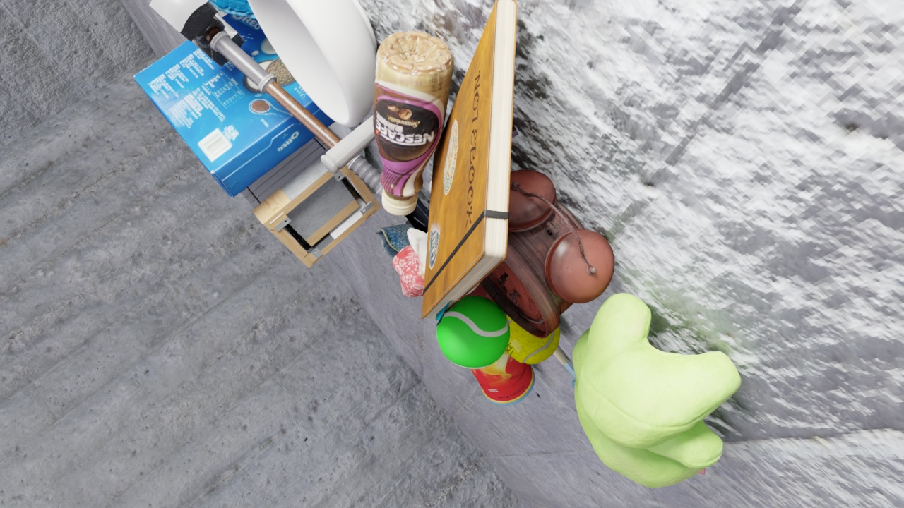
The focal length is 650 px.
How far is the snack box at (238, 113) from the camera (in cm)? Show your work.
Edges: (185, 41), (278, 164)
Actual span ≈ 20.0 cm
Apparent span = √((278 - 185)² + (164 - 41)²) = 154 px
Distance = focal length × actual span / apparent span = 650 × 20.0 / 154 = 84.4 cm
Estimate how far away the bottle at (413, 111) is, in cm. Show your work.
Edges: (416, 31), (406, 215)
Actual span ≈ 15.6 cm
Apparent span = √((416 - 406)² + (215 - 31)²) = 184 px
Distance = focal length × actual span / apparent span = 650 × 15.6 / 184 = 55.1 cm
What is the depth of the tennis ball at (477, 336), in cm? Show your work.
Edges: (436, 331), (509, 331)
Actual span ≈ 6.5 cm
Apparent span = 509 - 436 = 73 px
Distance = focal length × actual span / apparent span = 650 × 6.5 / 73 = 57.9 cm
